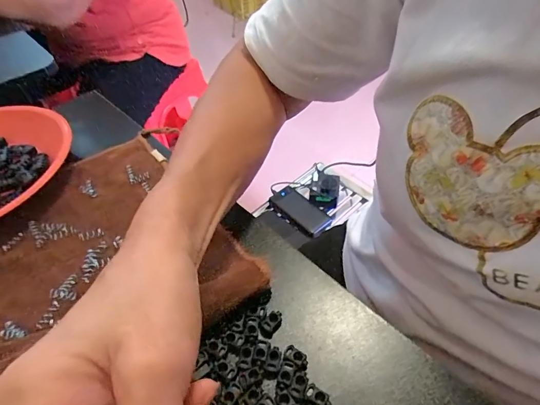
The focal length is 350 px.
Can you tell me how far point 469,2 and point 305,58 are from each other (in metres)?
0.12

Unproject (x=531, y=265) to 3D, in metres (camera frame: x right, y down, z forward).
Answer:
(0.143, 0.034, 0.193)

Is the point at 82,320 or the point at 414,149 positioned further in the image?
the point at 414,149

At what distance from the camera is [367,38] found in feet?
0.80

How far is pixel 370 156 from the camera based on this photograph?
1.04 metres

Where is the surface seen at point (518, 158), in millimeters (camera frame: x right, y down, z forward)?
(127, -22, 180)

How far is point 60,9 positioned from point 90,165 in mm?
692

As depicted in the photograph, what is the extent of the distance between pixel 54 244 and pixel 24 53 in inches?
22.59

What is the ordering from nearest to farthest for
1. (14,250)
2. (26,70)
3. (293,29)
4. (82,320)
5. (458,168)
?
(82,320) < (458,168) < (293,29) < (14,250) < (26,70)

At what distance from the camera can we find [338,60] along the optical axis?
0.26m

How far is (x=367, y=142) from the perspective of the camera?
1.02 metres

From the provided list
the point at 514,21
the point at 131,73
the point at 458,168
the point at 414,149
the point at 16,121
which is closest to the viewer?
the point at 514,21

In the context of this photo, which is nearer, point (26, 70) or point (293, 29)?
point (293, 29)

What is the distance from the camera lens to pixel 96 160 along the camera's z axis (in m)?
0.36

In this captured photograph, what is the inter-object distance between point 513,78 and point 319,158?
82.9 cm

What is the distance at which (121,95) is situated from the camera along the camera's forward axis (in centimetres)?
96.6

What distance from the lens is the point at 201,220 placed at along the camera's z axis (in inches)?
8.11

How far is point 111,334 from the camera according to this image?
4.98 inches

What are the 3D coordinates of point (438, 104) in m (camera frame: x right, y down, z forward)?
(0.098, -0.057, 0.206)

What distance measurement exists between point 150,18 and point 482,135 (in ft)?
3.12

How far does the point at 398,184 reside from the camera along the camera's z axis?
0.25 metres

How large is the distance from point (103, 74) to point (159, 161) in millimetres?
669

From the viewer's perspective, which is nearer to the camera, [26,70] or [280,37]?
[280,37]
